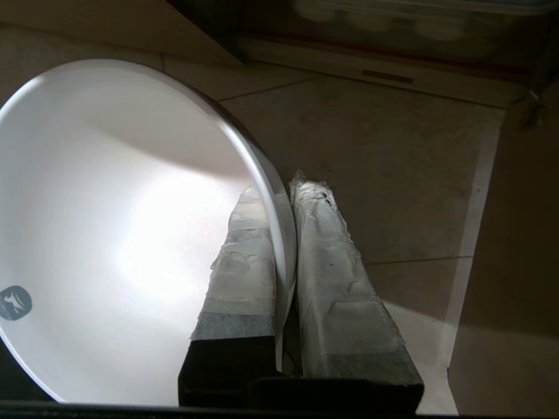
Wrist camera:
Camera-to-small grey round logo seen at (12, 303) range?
13.1cm
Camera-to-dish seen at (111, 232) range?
15.4cm
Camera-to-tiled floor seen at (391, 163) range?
65.0cm
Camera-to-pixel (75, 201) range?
14.7cm
